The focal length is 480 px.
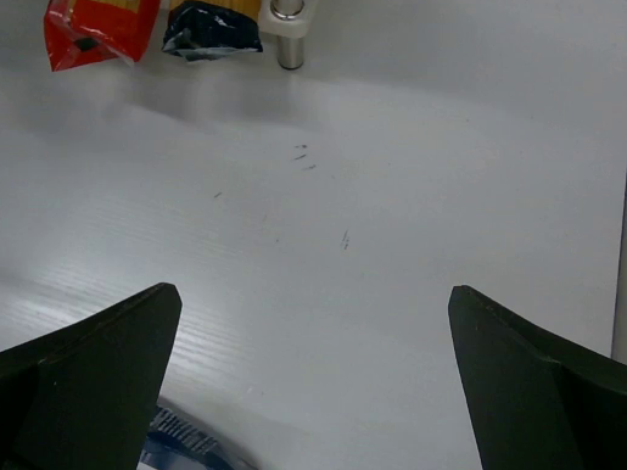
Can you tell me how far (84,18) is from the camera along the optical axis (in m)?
0.35

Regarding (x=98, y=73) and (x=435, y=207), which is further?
(x=98, y=73)

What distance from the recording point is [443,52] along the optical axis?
0.47 metres

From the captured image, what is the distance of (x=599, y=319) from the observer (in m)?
0.38

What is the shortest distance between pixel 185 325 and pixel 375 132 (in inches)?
9.32

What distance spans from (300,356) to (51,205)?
245 millimetres

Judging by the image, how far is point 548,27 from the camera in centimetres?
48.8

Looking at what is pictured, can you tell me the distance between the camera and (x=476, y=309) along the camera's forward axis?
12.2 cm

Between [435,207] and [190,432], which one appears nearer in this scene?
[190,432]

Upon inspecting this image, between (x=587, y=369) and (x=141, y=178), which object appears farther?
(x=141, y=178)

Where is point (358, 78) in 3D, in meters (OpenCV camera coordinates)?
(0.044, -0.151, 0.460)

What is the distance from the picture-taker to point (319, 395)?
35.9cm

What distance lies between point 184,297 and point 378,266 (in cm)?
15.8

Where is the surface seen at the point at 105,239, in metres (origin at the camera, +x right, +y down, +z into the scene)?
(-0.171, 0.004, 0.399)

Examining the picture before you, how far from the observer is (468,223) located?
16.13 inches

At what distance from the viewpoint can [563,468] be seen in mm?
75

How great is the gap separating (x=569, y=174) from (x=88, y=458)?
1.461 ft
